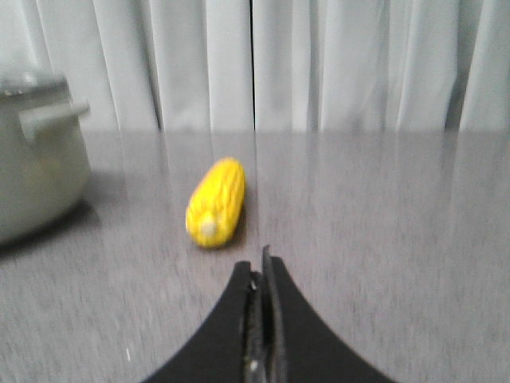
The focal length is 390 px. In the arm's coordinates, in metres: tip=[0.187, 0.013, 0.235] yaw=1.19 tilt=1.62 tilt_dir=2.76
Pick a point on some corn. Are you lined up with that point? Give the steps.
Corn: pixel (213, 211)
Where the gripper would land if lowered straight down: below the picture
Offset right in the picture ≈ -0.046 m
Offset up in the picture ≈ 0.226 m
Picture right, in the arm's axes = (cos(yaw), sin(yaw)) = (cos(1.19), sin(1.19)) = (0.372, 0.928)
Picture up, in the arm's axes = (-sin(yaw), cos(yaw)) = (-0.928, 0.372)
Move = offset right × picture right + offset up × picture up = -0.046 × (0.372, 0.928) + 0.226 × (-0.928, 0.372) = (-0.227, 0.041) m
New position = tip + move = (0.187, 0.013) + (-0.227, 0.041) = (-0.040, 0.054) m
Distance to move = √((-0.227)² + 0.041²) = 0.231 m
Lined up (within 0.02 m)? 0.231 ≥ 0.02, so no
